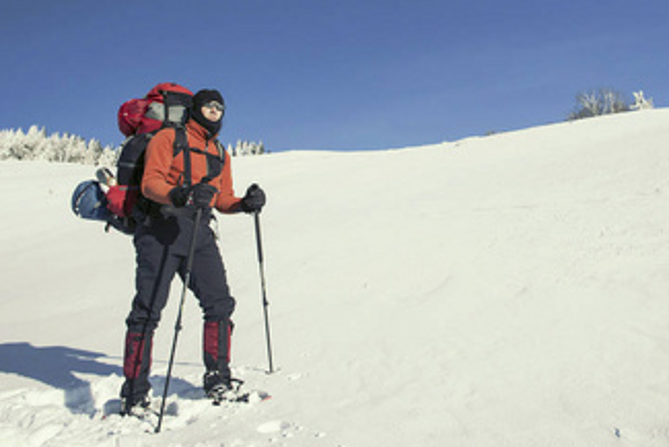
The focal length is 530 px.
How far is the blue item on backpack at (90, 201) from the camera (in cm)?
401.6
